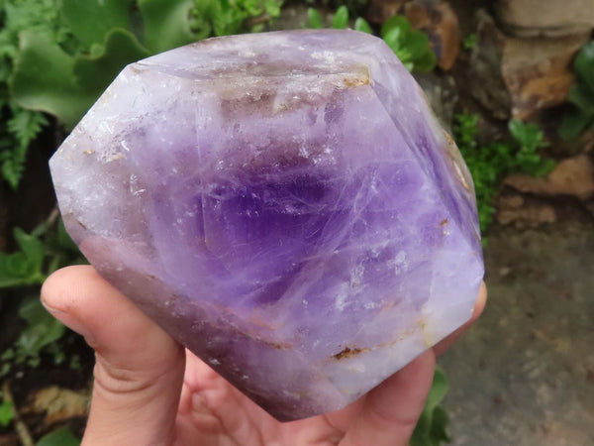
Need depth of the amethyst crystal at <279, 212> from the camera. about 21.1 cm
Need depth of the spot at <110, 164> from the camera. about 21.3 cm
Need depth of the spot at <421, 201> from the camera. about 21.5 cm
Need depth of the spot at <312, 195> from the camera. about 21.1 cm
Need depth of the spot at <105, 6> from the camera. about 31.2 cm
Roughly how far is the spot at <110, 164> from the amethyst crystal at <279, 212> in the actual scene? about 4.2 cm
